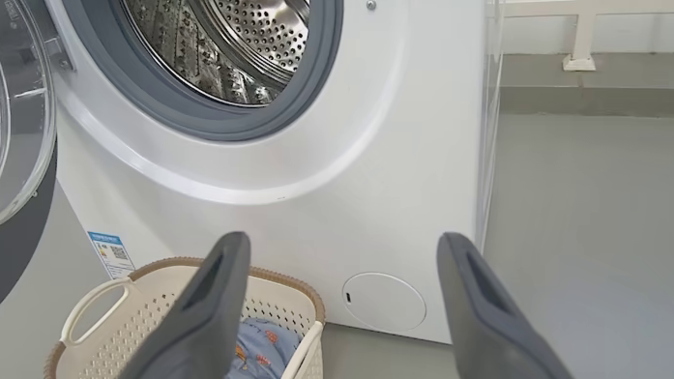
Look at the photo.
Q1. does the point at x=304, y=325 exceed 130 cm in distance from the camera
Reply YES or NO.
A1. NO

Q2. For this image, determine the depth of the basket at x=144, y=271. Use a full sentence.
A2. In this image, the depth of the basket at x=144, y=271 is roughly 62.0 cm.

Q3. the depth at the point at x=643, y=117? Use a full sentence.
A3. Seen from the camera, the point at x=643, y=117 lies at a depth of 103.0 cm.

Q4. Quick one: depth of the point at x=491, y=21? Use a full sentence.
A4. The camera is separated from the point at x=491, y=21 by 40.2 cm.

Q5. depth from camera for the point at x=642, y=226
Use a full sentence.
A5. The camera is separated from the point at x=642, y=226 by 77.4 cm.

Q6. Find the distance between the basket at x=144, y=271 and the point at x=304, y=325. Use a full sentence.
A6. The distance of the basket at x=144, y=271 from the point at x=304, y=325 is about 22.1 cm.

Q7. I'd like the distance from the camera to the point at x=363, y=304. Use a full sentence.
A7. In camera coordinates, the point at x=363, y=304 has a depth of 60.6 cm.

